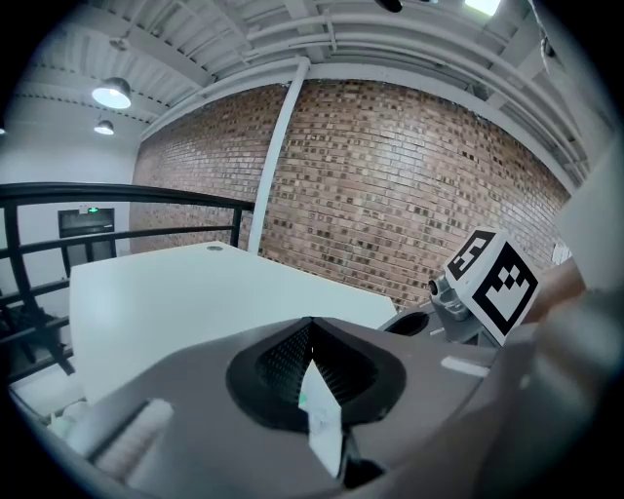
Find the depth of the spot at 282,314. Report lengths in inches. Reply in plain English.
Measured from the camera, the spot at 282,314 is 11.8 in away.
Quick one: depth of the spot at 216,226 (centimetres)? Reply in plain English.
From where the picture was taken, the spot at 216,226 is about 99.2 cm away.
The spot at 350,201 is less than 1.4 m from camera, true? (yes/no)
yes
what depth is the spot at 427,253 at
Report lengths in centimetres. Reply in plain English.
The spot at 427,253 sits 97.0 cm from the camera.
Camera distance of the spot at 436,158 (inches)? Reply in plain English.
The spot at 436,158 is at a depth of 33.2 in.
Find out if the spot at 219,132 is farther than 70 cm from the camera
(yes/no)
yes
